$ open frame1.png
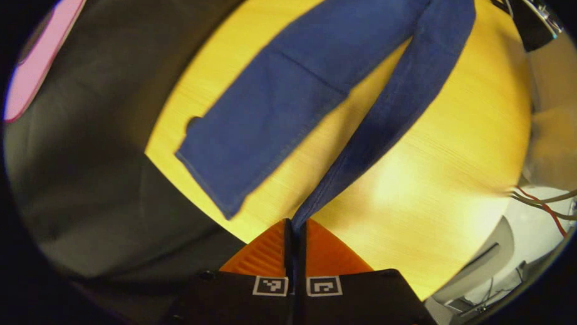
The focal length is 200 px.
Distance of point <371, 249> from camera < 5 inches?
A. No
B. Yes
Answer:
A
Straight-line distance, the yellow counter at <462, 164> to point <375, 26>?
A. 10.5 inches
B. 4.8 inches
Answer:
A
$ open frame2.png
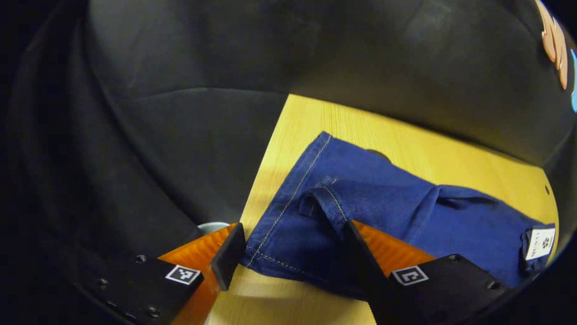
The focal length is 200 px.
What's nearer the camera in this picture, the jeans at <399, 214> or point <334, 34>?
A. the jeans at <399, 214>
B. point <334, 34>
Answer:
A
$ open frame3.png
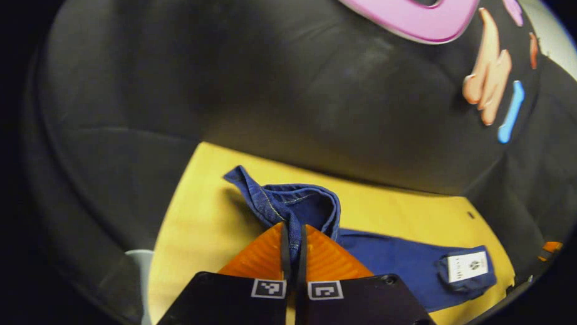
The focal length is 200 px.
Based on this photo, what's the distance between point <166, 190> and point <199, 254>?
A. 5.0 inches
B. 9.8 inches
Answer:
B
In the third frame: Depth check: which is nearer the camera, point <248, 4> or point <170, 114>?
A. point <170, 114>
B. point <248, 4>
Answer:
B
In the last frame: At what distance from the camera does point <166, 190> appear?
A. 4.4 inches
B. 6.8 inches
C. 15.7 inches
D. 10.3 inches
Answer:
C
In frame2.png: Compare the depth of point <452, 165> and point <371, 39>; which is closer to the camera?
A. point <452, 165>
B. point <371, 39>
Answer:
B
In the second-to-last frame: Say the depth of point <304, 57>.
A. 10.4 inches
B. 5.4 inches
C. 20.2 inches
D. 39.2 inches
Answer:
A
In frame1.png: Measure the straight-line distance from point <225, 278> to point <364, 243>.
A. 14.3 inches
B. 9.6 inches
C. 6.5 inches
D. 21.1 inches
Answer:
B
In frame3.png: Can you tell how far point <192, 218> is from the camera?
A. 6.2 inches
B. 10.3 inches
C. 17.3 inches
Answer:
B
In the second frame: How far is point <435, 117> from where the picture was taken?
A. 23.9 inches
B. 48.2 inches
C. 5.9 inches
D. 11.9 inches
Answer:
D
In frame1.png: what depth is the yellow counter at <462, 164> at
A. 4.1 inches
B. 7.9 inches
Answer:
B
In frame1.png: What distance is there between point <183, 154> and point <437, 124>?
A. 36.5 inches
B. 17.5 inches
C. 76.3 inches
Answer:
B
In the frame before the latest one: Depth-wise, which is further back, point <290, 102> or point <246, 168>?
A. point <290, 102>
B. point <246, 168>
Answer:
B
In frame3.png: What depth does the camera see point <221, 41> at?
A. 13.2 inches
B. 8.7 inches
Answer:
B
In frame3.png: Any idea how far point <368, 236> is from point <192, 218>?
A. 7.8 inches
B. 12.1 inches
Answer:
B
